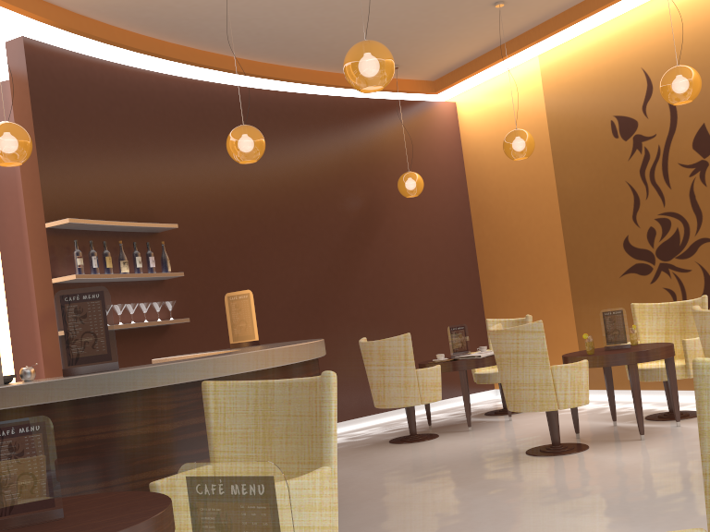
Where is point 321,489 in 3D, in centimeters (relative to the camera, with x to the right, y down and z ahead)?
(-12, 79, 286)

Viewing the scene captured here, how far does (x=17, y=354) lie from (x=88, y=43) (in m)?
2.87

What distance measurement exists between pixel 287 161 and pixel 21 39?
3.11m

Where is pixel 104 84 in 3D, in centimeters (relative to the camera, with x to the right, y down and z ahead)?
(-223, -162, 738)

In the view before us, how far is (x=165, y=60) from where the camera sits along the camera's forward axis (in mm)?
7876

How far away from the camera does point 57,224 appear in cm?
650

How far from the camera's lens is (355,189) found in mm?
9545

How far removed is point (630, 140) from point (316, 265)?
138 inches

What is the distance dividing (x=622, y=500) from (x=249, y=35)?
544 centimetres

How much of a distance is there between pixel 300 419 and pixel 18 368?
5130 mm

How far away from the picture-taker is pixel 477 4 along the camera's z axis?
25.7ft

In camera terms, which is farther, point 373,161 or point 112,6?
point 373,161

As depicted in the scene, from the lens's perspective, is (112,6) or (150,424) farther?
(112,6)

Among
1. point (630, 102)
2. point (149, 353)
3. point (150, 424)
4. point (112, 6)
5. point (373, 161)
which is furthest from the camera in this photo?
point (373, 161)

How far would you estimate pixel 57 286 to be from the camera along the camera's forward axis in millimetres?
6565

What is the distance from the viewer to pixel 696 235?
25.2 feet

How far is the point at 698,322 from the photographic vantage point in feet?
15.3

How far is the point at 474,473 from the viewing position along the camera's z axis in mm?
5777

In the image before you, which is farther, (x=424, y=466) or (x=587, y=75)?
(x=587, y=75)

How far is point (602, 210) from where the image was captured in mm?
8637

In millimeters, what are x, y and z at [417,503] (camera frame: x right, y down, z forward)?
(391, 1490, 5076)

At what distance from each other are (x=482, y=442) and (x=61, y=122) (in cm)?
447

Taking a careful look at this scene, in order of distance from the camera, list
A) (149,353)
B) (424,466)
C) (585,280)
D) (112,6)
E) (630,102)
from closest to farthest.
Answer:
(424,466) < (112,6) < (149,353) < (630,102) < (585,280)
